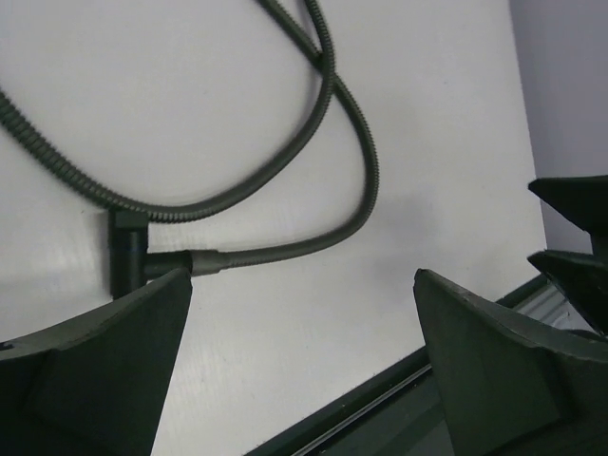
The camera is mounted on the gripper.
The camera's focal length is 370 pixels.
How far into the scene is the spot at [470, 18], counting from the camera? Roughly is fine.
61 centimeters
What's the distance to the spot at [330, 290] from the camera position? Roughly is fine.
37 centimeters
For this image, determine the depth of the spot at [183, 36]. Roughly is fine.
30 centimeters
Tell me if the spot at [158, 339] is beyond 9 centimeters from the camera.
yes
